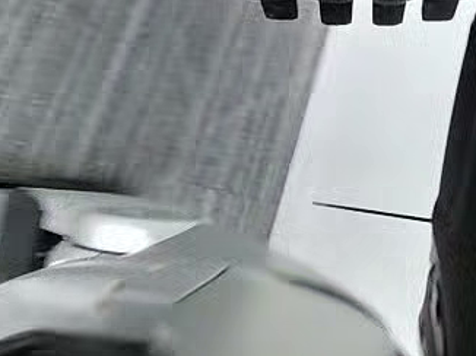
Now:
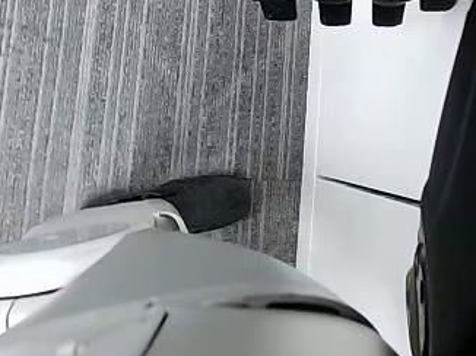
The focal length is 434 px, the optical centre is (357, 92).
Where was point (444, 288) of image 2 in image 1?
on the gripper
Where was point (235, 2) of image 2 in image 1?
[258, 39]
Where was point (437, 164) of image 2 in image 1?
on the gripper
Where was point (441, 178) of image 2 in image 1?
on the gripper
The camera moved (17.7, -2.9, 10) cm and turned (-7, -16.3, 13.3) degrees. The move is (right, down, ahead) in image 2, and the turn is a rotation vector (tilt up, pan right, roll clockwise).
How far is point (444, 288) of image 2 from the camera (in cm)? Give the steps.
Match in image 1: it moves with the camera, so can't triangulate
Depth by eye ≈ 6.0 cm
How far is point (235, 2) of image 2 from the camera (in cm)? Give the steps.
Match in image 1: (258, 39)
Lens distortion: small
Corrected for the turn = (258, 39) rotated by (7, 16.3, -13.3) degrees = (366, -4)
Parallax in x = 366 - 235 = 131 px
Pixels from centre = 366 - 357 = 9 px
Depth = (focal length * move right - pixels from centre * move ahead) / parallax = (434 * 17.7 - 9 * 10) / 131 = (7681.8 - 90) / 131 = 7591.8 / 131 = 58.0 cm
